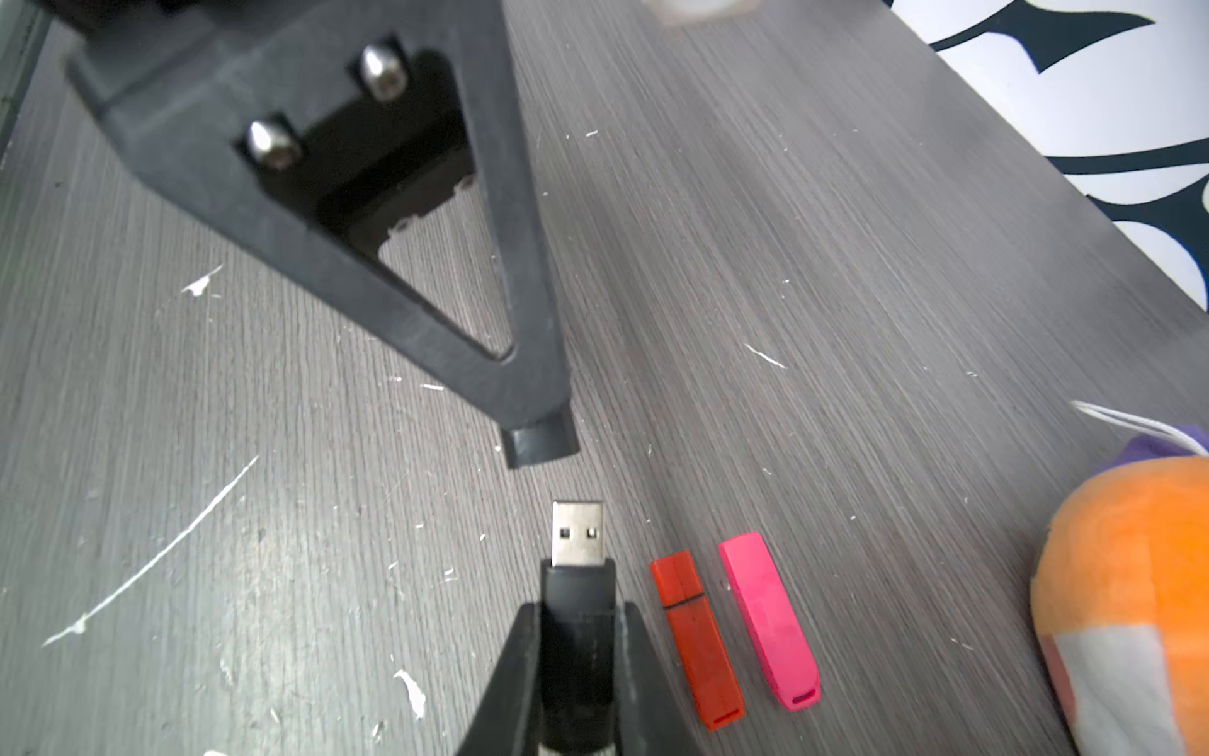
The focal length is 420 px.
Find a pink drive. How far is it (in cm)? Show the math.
Position in the image: (787, 659)
Endpoints: (748, 630), (794, 613)
Apparent size = √((794 − 748)² + (630 − 613)²) = 49 px
Physical size ≈ 2.0 cm
Depth = focal length × physical size ÷ apparent size = 420 × 2.0 ÷ 49 = 17.1 cm
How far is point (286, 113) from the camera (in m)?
0.067
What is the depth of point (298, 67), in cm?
6.5
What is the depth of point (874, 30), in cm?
42.5
